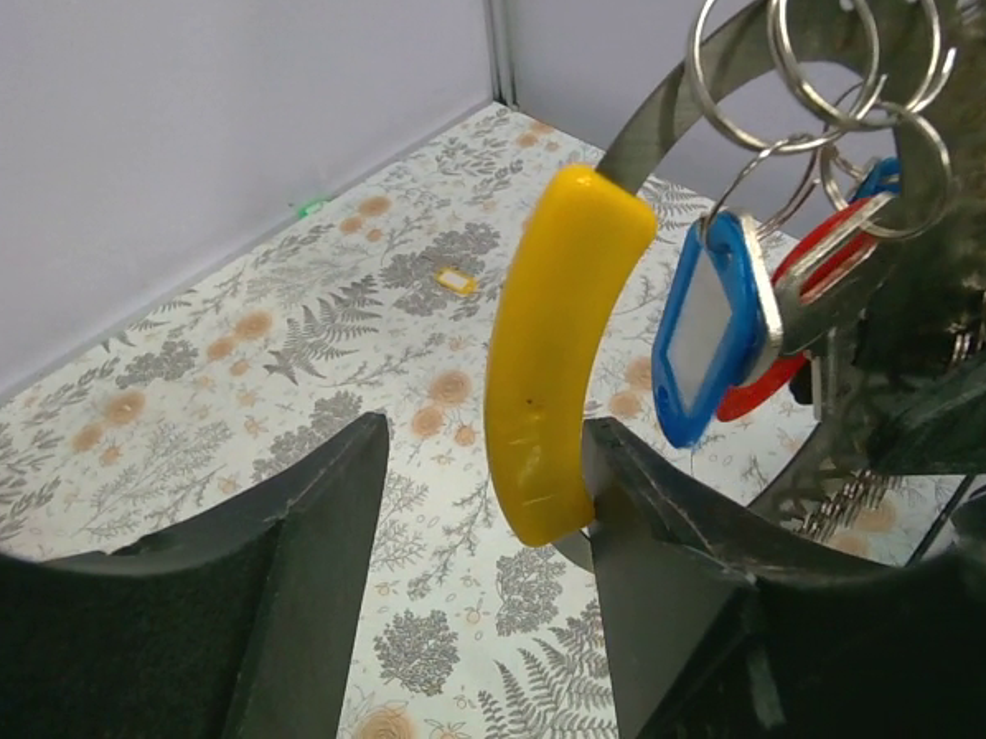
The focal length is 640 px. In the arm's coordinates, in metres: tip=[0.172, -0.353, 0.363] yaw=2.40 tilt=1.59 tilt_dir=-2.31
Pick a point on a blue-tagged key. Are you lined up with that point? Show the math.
Blue-tagged key: pixel (714, 360)
Where the gripper would land if it went straight down: (530, 731)
Gap right in the picture ≈ 0.040 m
Gap up in the picture ≈ -0.020 m (as if seen from straight overhead; perspective puts the point's pixel above the landing spot)
Picture right, in the arm's axes = (cos(yaw), sin(yaw)) = (cos(2.40), sin(2.40)) = (-0.737, 0.675)
Picture up, in the arm's axes = (-sin(yaw), cos(yaw)) = (-0.675, -0.737)
Move = gap right × picture right + gap up × picture up = 0.040 × (-0.737, 0.675) + (-0.020) × (-0.675, -0.737) = (-0.016, 0.042) m
New position = tip + move = (0.172, -0.353) + (-0.016, 0.042) = (0.156, -0.311) m
Length of the move = √((-0.016)² + 0.042²) = 0.045 m
Lined up (within 0.02 m)? 0.045 ≥ 0.02, so no
